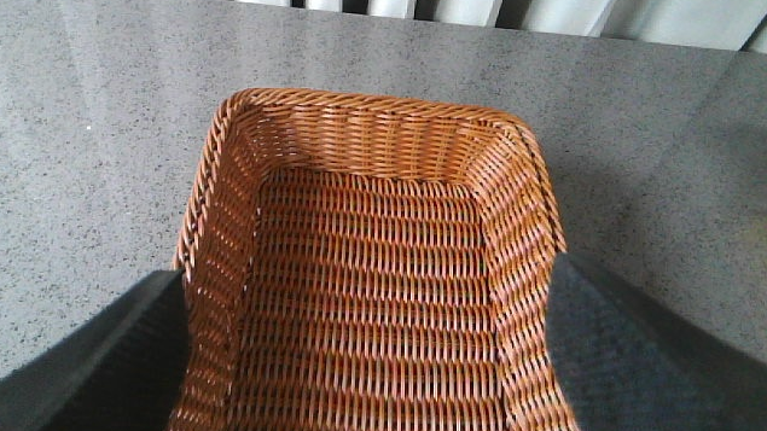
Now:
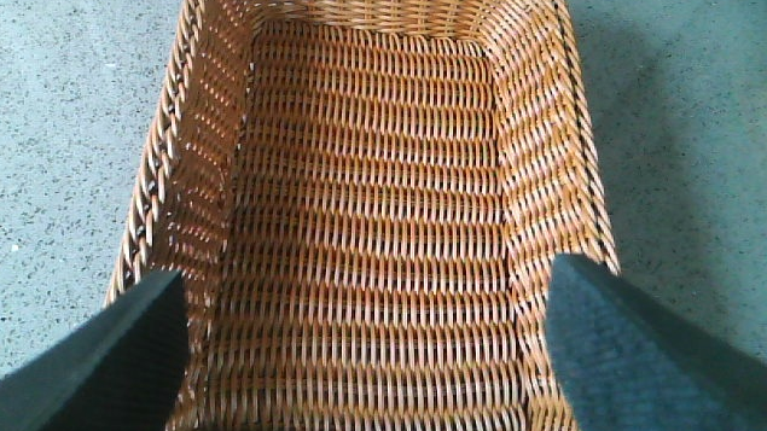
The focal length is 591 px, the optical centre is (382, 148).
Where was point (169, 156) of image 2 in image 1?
hidden
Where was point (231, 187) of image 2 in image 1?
[237, 329]
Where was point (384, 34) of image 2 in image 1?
[380, 179]
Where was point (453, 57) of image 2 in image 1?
[443, 199]
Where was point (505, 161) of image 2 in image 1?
[495, 298]
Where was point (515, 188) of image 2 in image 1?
[506, 326]
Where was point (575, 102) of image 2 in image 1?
[555, 243]
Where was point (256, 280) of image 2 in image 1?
[258, 424]
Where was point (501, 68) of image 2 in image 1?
[488, 209]
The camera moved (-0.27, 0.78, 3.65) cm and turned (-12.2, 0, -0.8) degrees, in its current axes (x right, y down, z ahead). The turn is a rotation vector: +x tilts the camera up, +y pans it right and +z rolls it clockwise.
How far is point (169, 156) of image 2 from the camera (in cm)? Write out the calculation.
In image 1: hidden, so can't triangulate
Depth by eye: about 30.1 cm
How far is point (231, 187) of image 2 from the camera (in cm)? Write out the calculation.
In image 1: (237, 329)
Lens distortion: small
Without the rotation = (237, 329) rotated by (12.2, 0, 0.8) degrees = (241, 196)
Shift in x = 241 - 231 = 10 px
Pixels from centre = 241 - 382 = -141 px
Depth = (focal length * move right - pixels from centre * move ahead) / shift = (591 * (-0.27) - (-141) * 3.65) / 10 = (-159.57 - (-514.65)) / 10 = 355.08 / 10 = 35.5 cm
